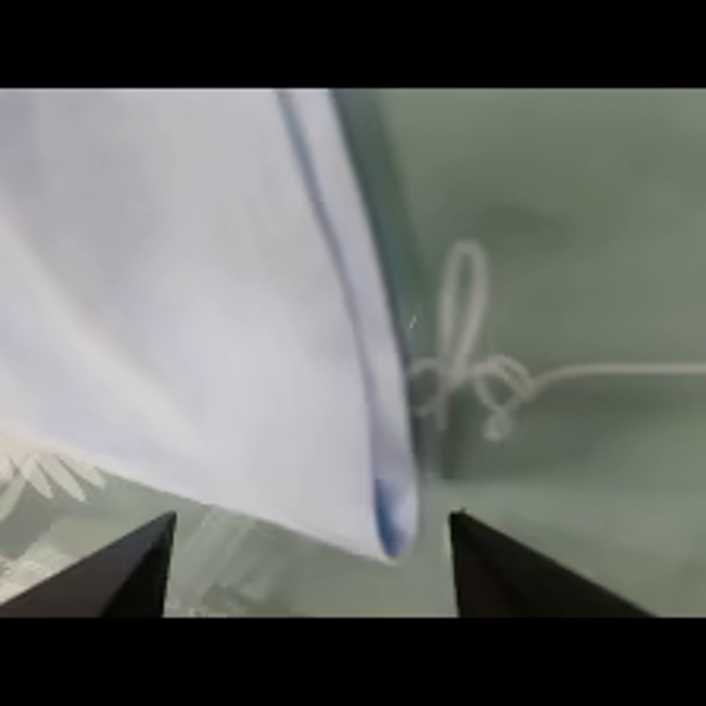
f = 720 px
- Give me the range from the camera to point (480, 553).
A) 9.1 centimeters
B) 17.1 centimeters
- B
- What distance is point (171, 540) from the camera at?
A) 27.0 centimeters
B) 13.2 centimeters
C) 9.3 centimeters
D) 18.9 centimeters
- D
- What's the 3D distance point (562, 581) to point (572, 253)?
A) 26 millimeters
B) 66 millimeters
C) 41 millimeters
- B
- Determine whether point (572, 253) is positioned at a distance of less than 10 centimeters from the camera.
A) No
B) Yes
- A
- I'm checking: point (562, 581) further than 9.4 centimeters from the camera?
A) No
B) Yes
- B
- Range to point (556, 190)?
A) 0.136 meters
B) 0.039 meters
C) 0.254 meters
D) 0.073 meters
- A
